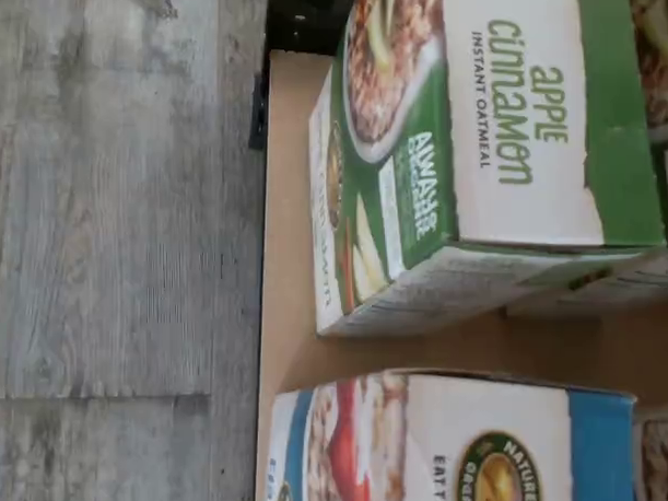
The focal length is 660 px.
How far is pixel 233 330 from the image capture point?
432mm

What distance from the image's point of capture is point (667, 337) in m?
0.391

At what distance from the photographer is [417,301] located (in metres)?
0.241

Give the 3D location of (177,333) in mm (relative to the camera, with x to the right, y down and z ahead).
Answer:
(-101, 53, 427)

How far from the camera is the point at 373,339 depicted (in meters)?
0.361

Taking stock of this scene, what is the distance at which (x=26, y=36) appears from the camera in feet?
1.530

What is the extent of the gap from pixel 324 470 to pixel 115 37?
0.376 metres

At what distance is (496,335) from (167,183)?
0.787 feet

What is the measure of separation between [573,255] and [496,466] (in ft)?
0.202

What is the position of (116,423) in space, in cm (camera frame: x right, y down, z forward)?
(-13.3, 10.6, 40.6)

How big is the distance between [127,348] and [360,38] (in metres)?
0.260

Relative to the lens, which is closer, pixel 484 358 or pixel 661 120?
pixel 661 120

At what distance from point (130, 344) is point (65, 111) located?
16.6cm

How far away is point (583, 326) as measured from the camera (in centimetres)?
38.3

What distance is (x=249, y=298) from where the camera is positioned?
17.28 inches

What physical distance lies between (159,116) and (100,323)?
14.8cm

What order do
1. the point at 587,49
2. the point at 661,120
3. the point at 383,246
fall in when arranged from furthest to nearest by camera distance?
the point at 661,120 > the point at 383,246 > the point at 587,49

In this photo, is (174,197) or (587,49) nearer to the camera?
(587,49)

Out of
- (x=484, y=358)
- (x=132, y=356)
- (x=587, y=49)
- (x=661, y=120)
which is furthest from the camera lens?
(x=132, y=356)

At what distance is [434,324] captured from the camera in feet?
1.042

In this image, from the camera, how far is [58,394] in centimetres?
40.6

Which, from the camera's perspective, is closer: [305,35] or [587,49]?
[587,49]

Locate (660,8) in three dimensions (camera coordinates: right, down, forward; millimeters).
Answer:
(126, -93, 255)
